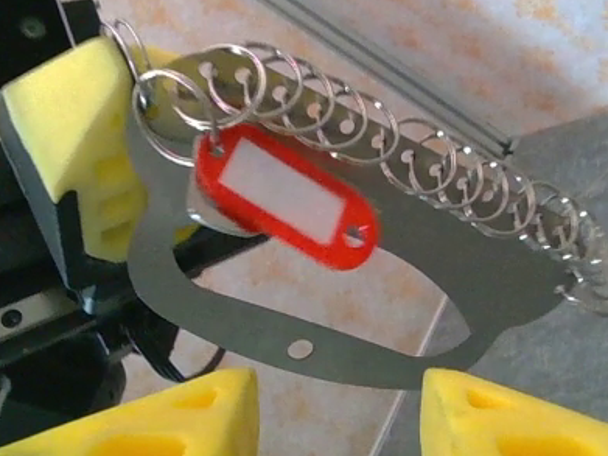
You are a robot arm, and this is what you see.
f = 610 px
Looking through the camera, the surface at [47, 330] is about 20.3 cm away.
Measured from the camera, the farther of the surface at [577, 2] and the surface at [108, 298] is the surface at [577, 2].
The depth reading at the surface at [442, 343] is 76.3 cm.
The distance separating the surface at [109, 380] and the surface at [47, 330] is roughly 10.8 cm.
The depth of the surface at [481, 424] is 7.3 cm.
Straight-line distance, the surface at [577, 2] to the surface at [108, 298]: 54.5 cm.
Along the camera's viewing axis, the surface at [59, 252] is 17.5 cm out.
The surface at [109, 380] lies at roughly 30.4 cm from the camera.
